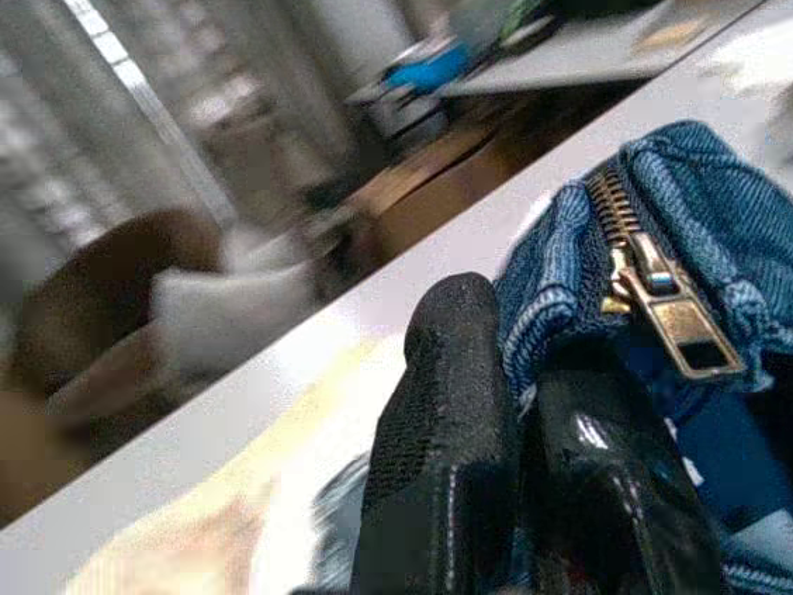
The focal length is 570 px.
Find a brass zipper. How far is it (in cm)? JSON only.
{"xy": [648, 279], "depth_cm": 7.0}
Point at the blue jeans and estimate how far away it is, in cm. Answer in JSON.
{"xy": [754, 265], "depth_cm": 7.5}
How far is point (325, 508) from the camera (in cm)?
25.6
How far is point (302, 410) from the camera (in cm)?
53.8
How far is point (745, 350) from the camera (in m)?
0.065
